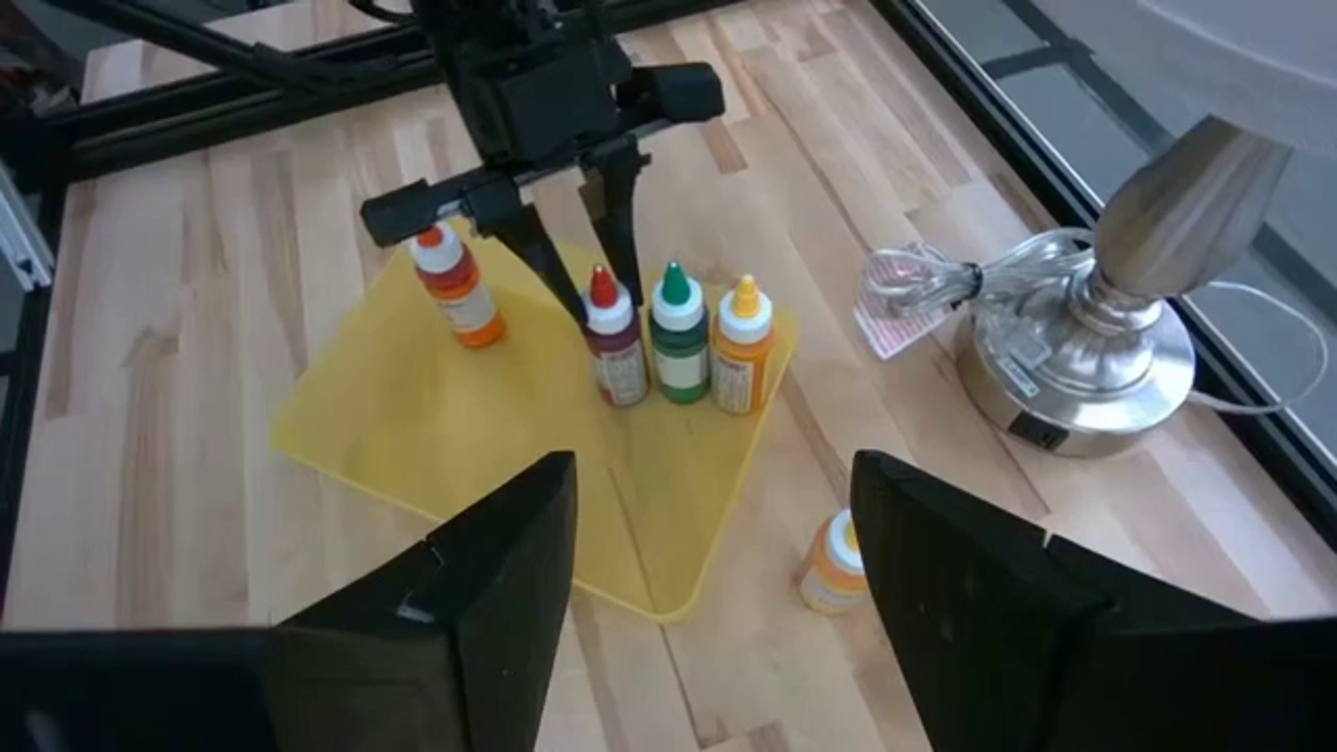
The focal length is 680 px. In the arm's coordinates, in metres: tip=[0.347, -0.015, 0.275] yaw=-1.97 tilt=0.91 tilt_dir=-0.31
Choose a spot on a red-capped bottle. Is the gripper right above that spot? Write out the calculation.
Red-capped bottle: at (608, 333)
Going straight down, the gripper lands at: (748, 689)
Error right in the image ~ -0.063 m
Error up in the image ~ 0.165 m
Image right, in the arm's axes = (cos(yaw), sin(yaw)) = (cos(-1.97), sin(-1.97)) = (-0.389, -0.921)
Image up, in the arm's axes = (-sin(yaw), cos(yaw)) = (0.921, -0.389)
Move = error right * image right + error up * image up = -0.063 * (-0.389, -0.921) + 0.165 * (0.921, -0.389) = (0.176, -0.006) m
Target = tip + move = (0.347, -0.015) + (0.176, -0.006) = (0.523, -0.021) m
Distance to move = sqrt(0.176**2 + (-0.006)**2) = 0.176 m
Lined up (within 0.02 m)? 0.176 >= 0.02, so no
